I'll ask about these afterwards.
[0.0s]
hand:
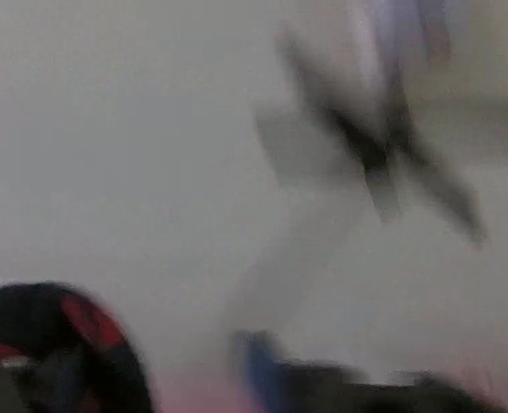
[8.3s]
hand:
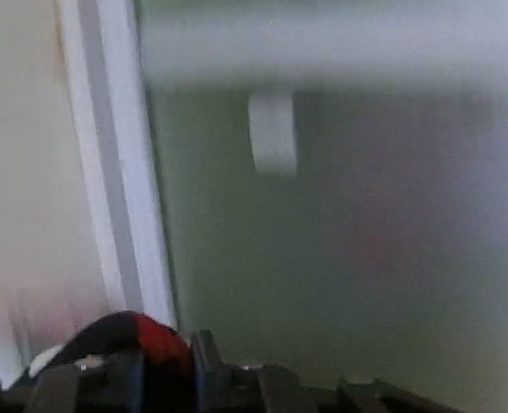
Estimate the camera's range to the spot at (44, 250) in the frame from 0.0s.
389 mm

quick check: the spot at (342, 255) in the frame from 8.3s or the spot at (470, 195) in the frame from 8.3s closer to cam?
the spot at (470, 195) in the frame from 8.3s

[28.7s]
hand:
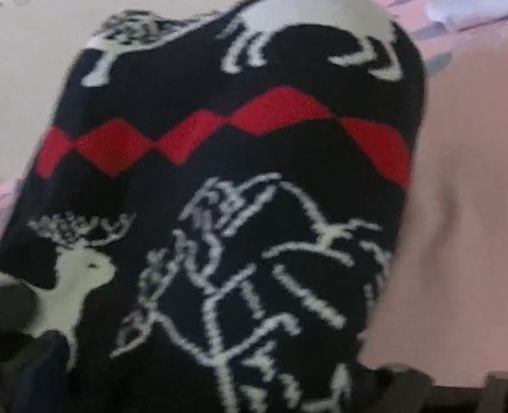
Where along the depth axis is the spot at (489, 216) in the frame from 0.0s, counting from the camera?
423 mm

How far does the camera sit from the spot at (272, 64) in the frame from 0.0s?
355 mm

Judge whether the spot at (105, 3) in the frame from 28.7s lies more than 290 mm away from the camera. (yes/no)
yes

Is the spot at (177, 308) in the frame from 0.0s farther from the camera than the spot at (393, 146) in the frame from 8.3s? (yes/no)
yes

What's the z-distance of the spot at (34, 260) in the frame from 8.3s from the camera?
486 mm

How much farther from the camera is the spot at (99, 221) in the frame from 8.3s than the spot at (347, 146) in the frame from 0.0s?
92 mm

